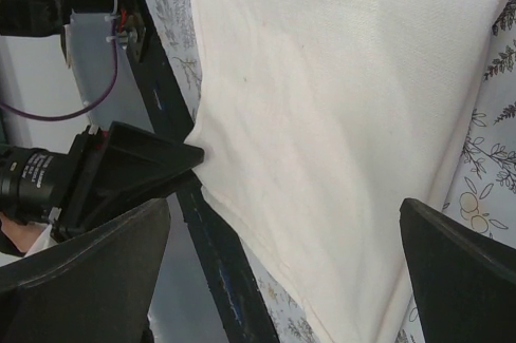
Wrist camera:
fingertips to the cloth at pixel [342, 49], forward component along the gripper's pointing direction only? -> 10.4 cm
Lateral offset direction of the cloth at pixel [342, 49] relative to the TCP: left or right? -> Right
